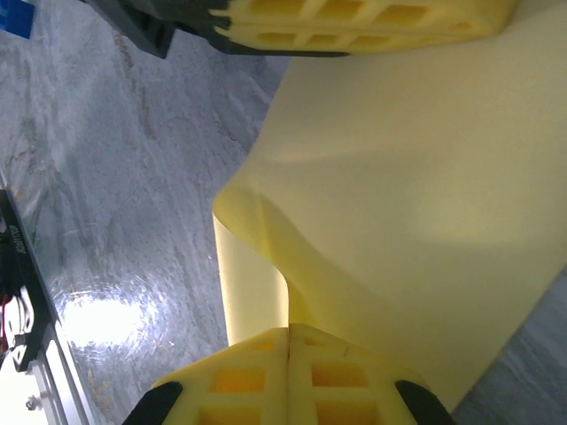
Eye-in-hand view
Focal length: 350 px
Need depth of the spot at [377, 375] from the camera.
=> 6.6 cm.
Compute the depth of the spot at [506, 18] in camera coordinates.
=> 7.6 cm.
Compare the depth of the spot at [229, 353] and the spot at [272, 151]; which is closer to the camera?
=> The spot at [229, 353].
